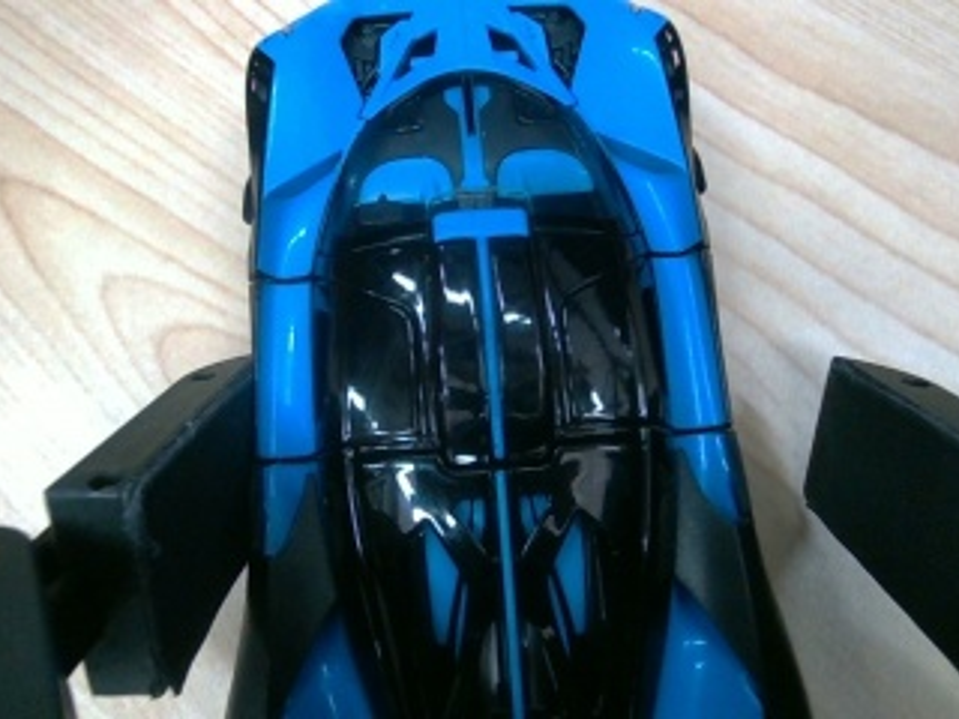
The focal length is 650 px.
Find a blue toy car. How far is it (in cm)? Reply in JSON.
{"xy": [507, 564], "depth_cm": 7.1}
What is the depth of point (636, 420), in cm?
7.5
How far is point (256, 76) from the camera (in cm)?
8.8
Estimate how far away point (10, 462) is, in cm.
10.8
